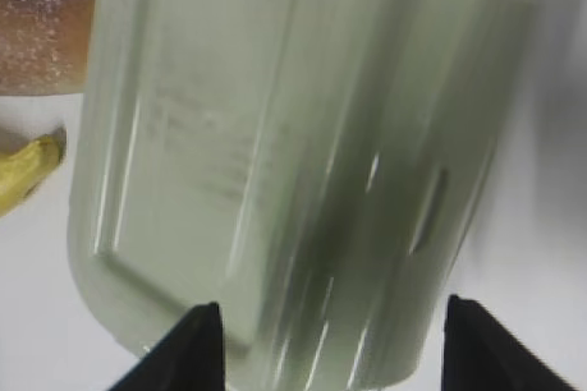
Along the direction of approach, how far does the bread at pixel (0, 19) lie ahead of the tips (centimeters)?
roughly 11.6 centimetres

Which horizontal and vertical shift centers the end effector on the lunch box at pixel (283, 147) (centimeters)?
left by 1.0 centimetres; up by 3.0 centimetres

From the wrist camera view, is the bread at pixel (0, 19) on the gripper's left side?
yes

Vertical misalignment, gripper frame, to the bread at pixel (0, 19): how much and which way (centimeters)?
up by 4.6 centimetres

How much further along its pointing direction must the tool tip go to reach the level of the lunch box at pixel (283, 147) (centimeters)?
roughly 3.1 centimetres

